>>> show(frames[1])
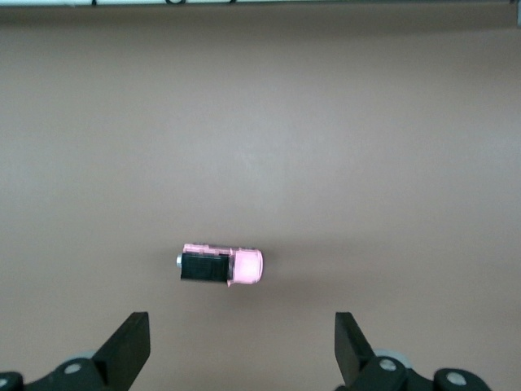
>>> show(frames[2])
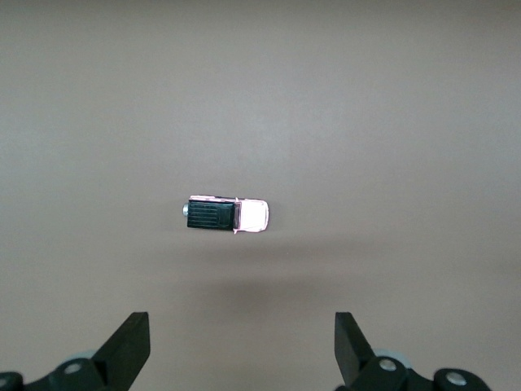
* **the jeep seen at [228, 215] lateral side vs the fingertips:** Left
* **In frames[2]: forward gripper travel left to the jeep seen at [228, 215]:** 321 millimetres
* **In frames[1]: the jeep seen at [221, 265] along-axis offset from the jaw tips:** 328 millimetres
